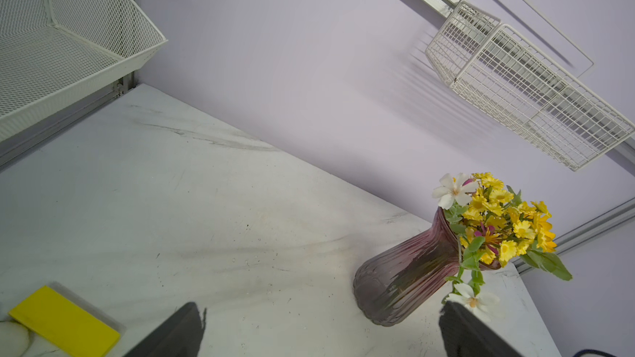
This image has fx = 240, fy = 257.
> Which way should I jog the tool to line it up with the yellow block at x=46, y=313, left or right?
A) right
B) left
B)
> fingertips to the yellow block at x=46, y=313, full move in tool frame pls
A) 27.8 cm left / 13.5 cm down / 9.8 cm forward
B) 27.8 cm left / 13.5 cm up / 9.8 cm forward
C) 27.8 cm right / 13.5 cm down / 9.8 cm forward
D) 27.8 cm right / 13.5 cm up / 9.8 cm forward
A)
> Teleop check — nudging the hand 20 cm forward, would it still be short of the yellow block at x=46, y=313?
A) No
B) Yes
A)
